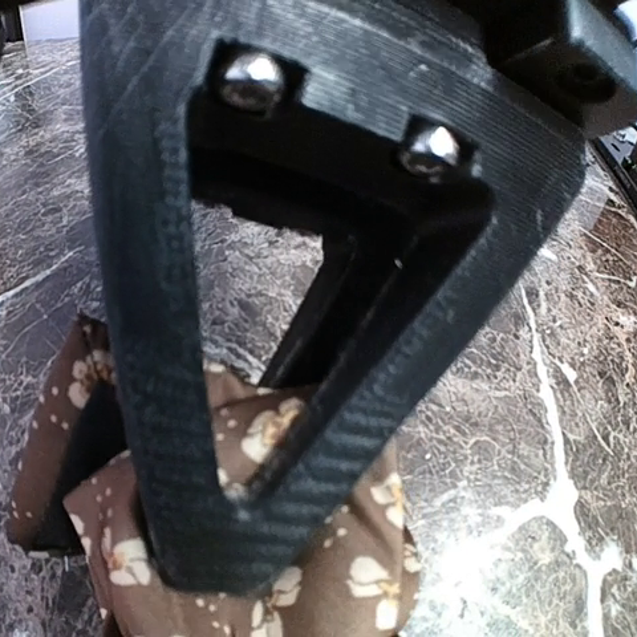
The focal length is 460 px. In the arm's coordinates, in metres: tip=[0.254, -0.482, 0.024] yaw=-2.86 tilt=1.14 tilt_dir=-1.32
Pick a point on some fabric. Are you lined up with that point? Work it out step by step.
Fabric: pixel (351, 584)
Spot straight below the gripper: (269, 561)
Offset right in the image ~ 0.009 m
Offset up in the image ~ -0.013 m
Image right, in the arm's axes = (cos(yaw), sin(yaw)) = (cos(-2.86), sin(-2.86)) = (-0.961, -0.278)
Image up, in the arm's axes = (-sin(yaw), cos(yaw)) = (0.278, -0.961)
Move = offset right * image right + offset up * image up = 0.009 * (-0.961, -0.278) + (-0.013) * (0.278, -0.961) = (-0.012, 0.010) m
New position = tip + move = (0.254, -0.482) + (-0.012, 0.010) = (0.242, -0.472) m
Distance to move = sqrt((-0.012)**2 + 0.010**2) = 0.016 m
Lined up (within 0.02 m)? 0.016 < 0.02, so yes
